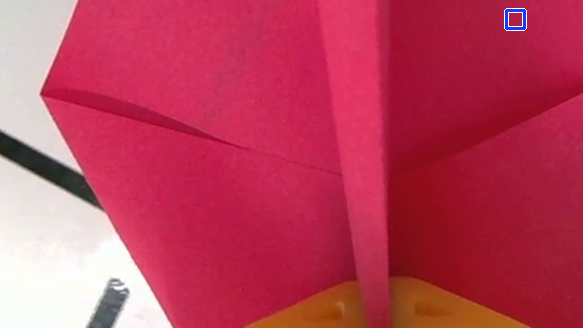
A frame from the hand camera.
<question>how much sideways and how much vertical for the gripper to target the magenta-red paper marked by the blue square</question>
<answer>Right by 0.8 inches, up by 1.7 inches.</answer>
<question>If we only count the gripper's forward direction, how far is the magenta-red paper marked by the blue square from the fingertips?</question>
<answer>Approximately 0.8 inches.</answer>
